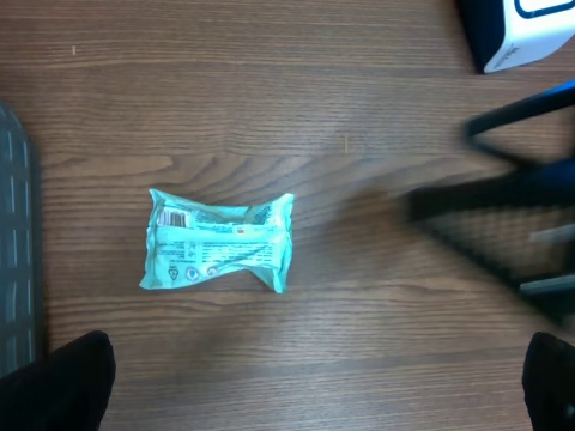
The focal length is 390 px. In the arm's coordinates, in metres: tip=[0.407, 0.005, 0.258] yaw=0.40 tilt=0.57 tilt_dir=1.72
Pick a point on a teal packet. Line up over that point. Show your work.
Teal packet: pixel (209, 241)
Where the gripper would land: (266, 283)
Offset right in the picture ≈ -0.048 m
Offset up in the picture ≈ 0.035 m
Picture right, in the arm's axes = (cos(yaw), sin(yaw)) = (cos(0.40), sin(0.40)) = (0.921, 0.389)
Picture up, in the arm's axes = (-sin(yaw), cos(yaw)) = (-0.389, 0.921)
Move = offset right × picture right + offset up × picture up = -0.048 × (0.921, 0.389) + 0.035 × (-0.389, 0.921) = (-0.058, 0.014) m
Goal = tip + move = (0.407, 0.005) + (-0.058, 0.014) = (0.349, 0.019) m
Distance to move = √((-0.058)² + 0.014²) = 0.060 m
Lined up already (within 0.02 m)? 0.060 ≥ 0.02, so no
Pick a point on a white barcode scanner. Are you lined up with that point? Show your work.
White barcode scanner: pixel (518, 29)
Where the gripper would land: (266, 283)
Offset right in the picture ≈ 0.217 m
Offset up in the picture ≈ 0.228 m
Picture right, in the arm's axes = (cos(yaw), sin(yaw)) = (cos(0.40), sin(0.40)) = (0.921, 0.389)
Picture up, in the arm's axes = (-sin(yaw), cos(yaw)) = (-0.389, 0.921)
Move = offset right × picture right + offset up × picture up = 0.217 × (0.921, 0.389) + 0.228 × (-0.389, 0.921) = (0.111, 0.294) m
Goal = tip + move = (0.407, 0.005) + (0.111, 0.294) = (0.518, 0.299) m
Distance to move = √(0.111² + 0.294²) = 0.314 m
Lined up (within 0.02 m)? 0.314 ≥ 0.02, so no
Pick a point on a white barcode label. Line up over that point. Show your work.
White barcode label: pixel (171, 217)
Where the gripper would land: (266, 283)
Offset right in the picture ≈ -0.080 m
Offset up in the picture ≈ 0.054 m
Picture right, in the arm's axes = (cos(yaw), sin(yaw)) = (cos(0.40), sin(0.40)) = (0.921, 0.389)
Picture up, in the arm's axes = (-sin(yaw), cos(yaw)) = (-0.389, 0.921)
Move = offset right × picture right + offset up × picture up = -0.080 × (0.921, 0.389) + 0.054 × (-0.389, 0.921) = (-0.095, 0.019) m
Goal = tip + move = (0.407, 0.005) + (-0.095, 0.019) = (0.312, 0.024) m
Distance to move = √((-0.095)² + 0.019²) = 0.097 m
Lined up already (within 0.02 m)? 0.097 ≥ 0.02, so no
